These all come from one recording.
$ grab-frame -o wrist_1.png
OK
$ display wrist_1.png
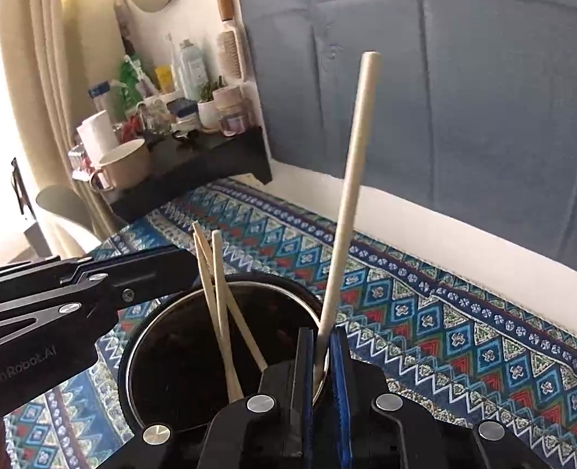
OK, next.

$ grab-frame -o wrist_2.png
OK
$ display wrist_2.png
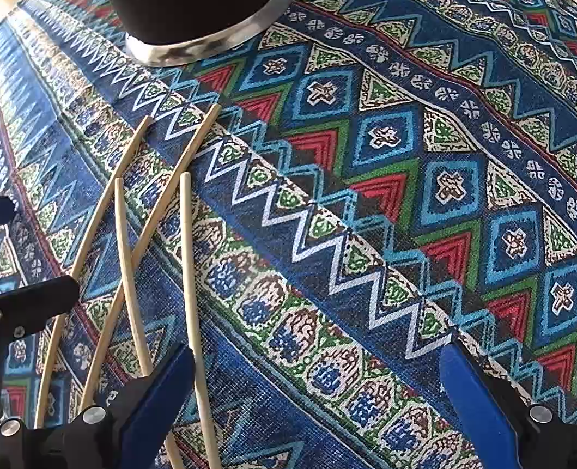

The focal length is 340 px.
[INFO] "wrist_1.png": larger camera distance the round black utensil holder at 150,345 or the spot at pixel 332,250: the spot at pixel 332,250
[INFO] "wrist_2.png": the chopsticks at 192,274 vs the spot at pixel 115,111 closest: the chopsticks at 192,274
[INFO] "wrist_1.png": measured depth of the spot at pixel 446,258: 0.450m
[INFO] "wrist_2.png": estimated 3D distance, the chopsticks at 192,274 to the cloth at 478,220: 0.121m
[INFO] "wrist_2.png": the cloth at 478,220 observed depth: 0.124m
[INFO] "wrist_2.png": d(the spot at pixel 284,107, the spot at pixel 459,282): 0.110m
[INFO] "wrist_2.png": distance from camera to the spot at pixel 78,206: 0.156m
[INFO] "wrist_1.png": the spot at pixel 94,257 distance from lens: 0.529m
